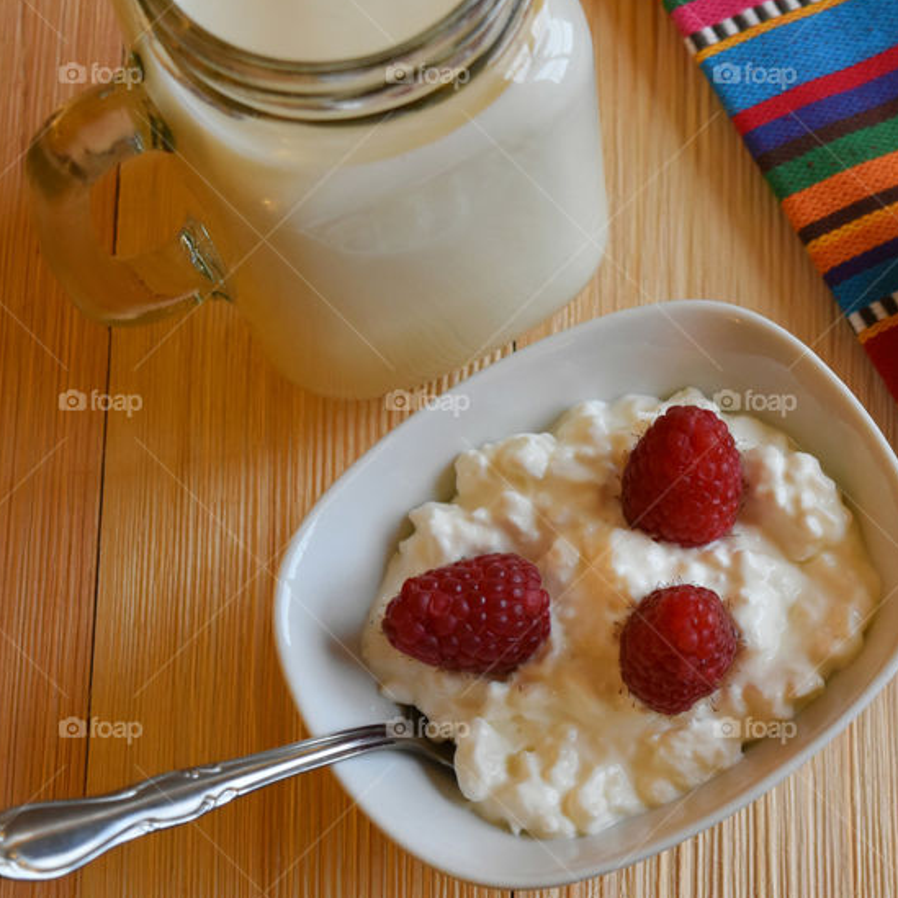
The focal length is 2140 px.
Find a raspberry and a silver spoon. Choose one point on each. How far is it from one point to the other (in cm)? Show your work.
Raspberry: pixel (471, 615), depth ≈ 41.2 cm
Silver spoon: pixel (172, 799), depth ≈ 40.2 cm
Offset across the image ≈ 6.4 cm
Depth offset = 41.2 − 40.2 = 1.0 cm
Straight-line distance = √(offset across the image² + depth offset²) = √(6.4² + 1.0²) = 6.5 cm
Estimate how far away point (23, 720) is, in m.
0.474
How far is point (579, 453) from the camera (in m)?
0.445
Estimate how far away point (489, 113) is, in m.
0.408
